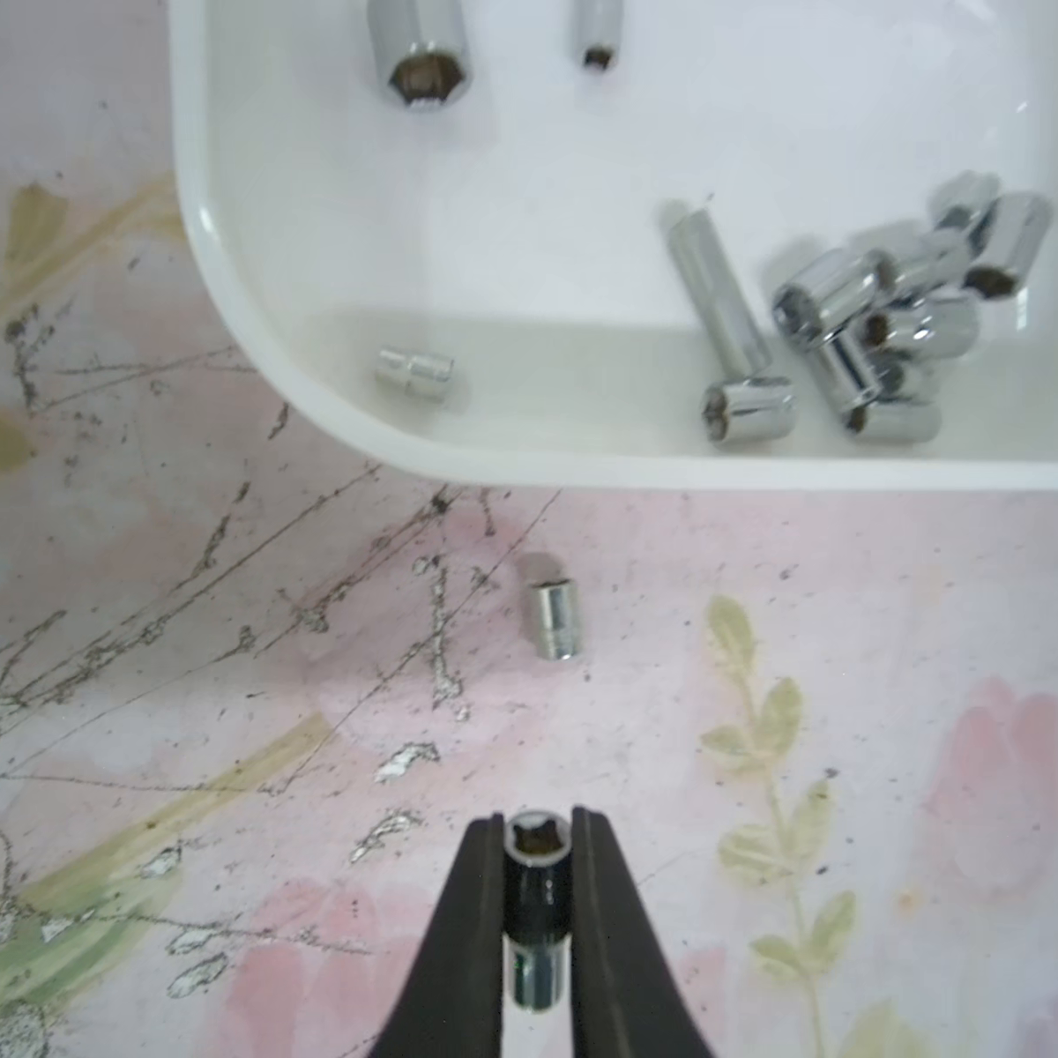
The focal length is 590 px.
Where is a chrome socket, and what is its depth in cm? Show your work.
Position in the image: (419, 38)
Opposite edges: (375, 58), (467, 44)
Span in pixels = √((467 - 375)² + (58 - 44)²) = 93 px
Actual span ≈ 2.3 cm
Depth = focal length · actual span / span in pixels = 590 · 2.3 / 93 = 14.6 cm
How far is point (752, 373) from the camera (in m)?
0.173
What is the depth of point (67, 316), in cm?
14.9
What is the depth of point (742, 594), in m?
0.182
